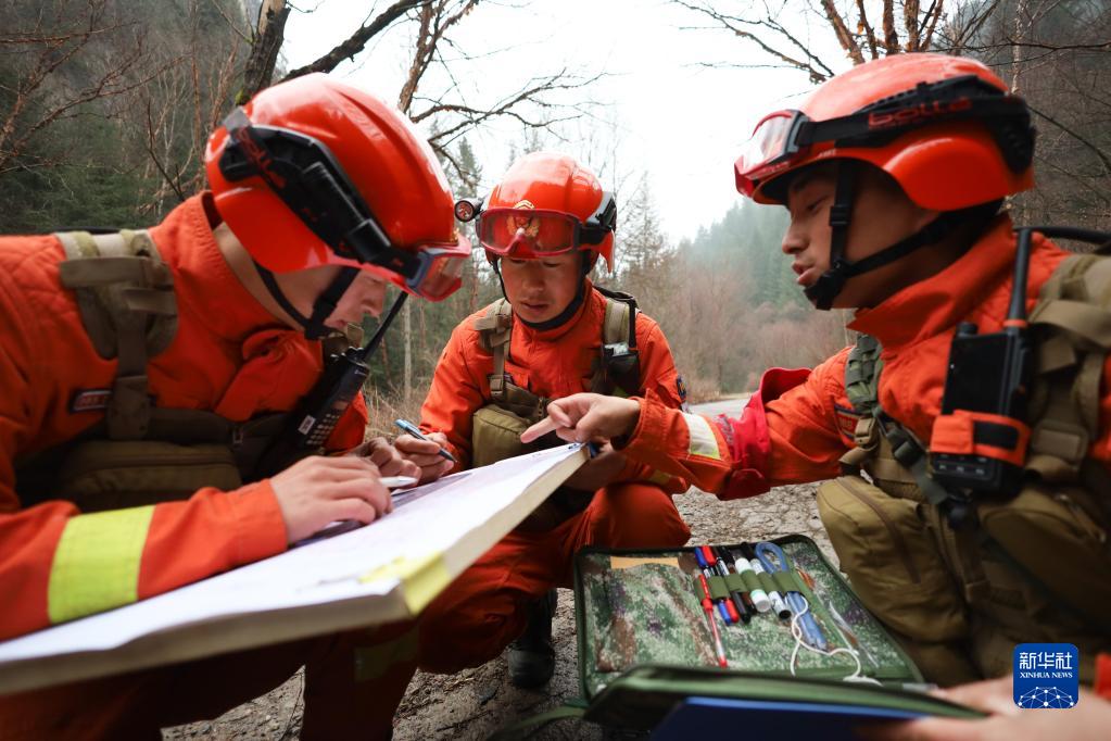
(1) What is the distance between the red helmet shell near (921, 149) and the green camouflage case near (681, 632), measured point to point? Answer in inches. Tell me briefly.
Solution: roughly 19.5 inches
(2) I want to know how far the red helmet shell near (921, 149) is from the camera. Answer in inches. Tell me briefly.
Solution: Close to 22.5 inches.
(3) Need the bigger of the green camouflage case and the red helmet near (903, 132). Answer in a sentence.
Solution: The green camouflage case is the larger one.
